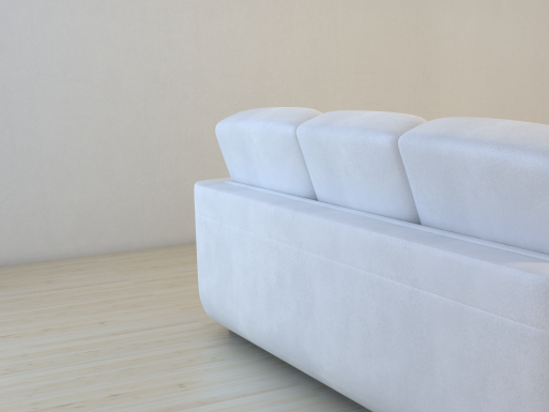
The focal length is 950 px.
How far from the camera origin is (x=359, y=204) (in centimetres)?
273

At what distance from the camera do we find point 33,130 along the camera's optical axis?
5.06m

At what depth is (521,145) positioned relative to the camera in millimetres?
2009

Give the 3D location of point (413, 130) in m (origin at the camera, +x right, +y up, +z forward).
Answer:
(0.35, 0.19, 2.40)

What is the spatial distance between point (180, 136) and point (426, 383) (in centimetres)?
338

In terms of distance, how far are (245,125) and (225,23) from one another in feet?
7.65

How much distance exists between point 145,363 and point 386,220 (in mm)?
1158

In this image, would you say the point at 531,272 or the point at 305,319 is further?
the point at 305,319

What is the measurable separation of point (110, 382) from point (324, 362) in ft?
2.54

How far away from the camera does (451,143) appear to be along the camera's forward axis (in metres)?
2.21

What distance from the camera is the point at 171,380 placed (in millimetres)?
3100

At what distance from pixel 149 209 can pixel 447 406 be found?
341 centimetres

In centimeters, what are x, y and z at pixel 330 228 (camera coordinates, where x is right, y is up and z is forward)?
(16, -6, 263)

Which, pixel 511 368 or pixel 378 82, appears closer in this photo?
pixel 511 368

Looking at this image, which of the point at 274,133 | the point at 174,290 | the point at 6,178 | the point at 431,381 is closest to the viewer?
the point at 431,381

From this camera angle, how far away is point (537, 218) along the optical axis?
201 centimetres

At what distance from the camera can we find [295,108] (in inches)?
123

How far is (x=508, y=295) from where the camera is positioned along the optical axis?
1.95 metres

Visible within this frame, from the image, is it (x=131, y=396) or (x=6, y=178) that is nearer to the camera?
(x=131, y=396)

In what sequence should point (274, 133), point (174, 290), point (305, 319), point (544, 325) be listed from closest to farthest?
point (544, 325) < point (305, 319) < point (274, 133) < point (174, 290)

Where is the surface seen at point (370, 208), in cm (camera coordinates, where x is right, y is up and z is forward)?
(27, -1, 267)

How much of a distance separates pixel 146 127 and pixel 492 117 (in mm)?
2434

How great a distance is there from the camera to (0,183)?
16.5 ft
